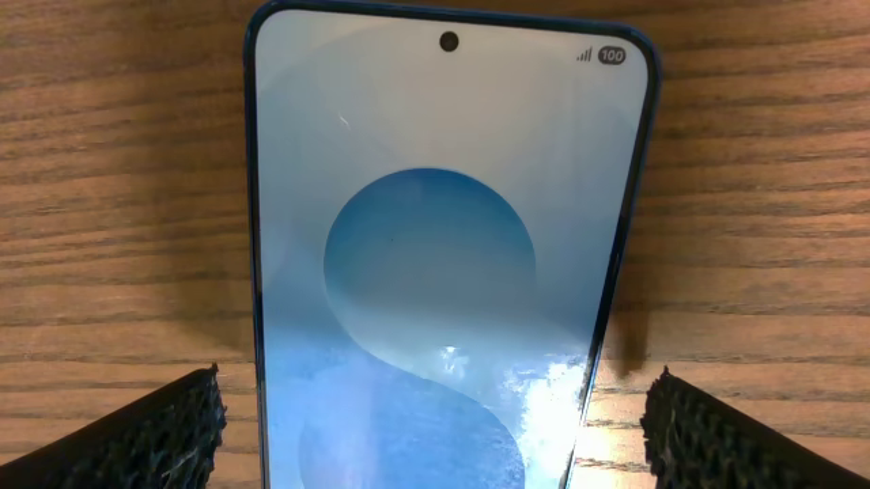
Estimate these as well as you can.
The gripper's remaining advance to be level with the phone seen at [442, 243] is 9mm.
